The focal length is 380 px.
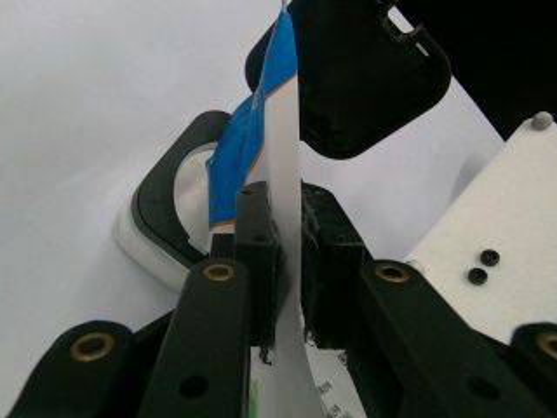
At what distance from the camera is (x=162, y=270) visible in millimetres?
225

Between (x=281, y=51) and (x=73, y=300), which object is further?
(x=73, y=300)

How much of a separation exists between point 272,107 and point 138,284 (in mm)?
168

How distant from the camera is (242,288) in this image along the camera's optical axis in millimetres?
69

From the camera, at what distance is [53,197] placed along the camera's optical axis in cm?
21.0

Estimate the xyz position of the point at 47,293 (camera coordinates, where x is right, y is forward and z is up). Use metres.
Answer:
(-0.128, 0.198, -0.047)

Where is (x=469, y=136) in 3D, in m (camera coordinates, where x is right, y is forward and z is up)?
(0.215, 0.448, 0.082)

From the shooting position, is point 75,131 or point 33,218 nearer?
point 33,218

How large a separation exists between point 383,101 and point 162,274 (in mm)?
156

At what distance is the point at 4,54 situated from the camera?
212mm

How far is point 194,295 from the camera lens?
67 mm

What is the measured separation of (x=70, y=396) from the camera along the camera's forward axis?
1.89 inches

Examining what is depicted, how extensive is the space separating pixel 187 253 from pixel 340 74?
4.12 inches

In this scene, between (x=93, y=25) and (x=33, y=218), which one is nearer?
(x=33, y=218)

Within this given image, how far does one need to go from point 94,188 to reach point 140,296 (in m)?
0.072

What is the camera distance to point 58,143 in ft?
0.715

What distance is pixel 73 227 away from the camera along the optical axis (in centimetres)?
21.3
